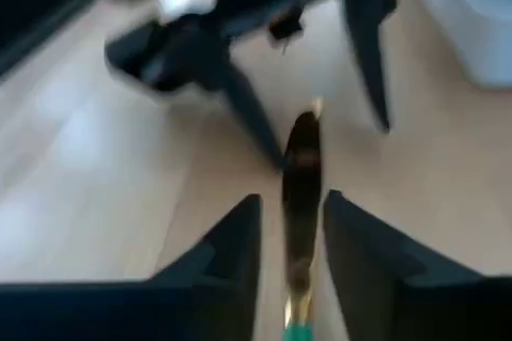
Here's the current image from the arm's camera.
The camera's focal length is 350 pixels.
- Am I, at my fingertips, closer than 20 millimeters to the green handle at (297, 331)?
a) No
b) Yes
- a) No
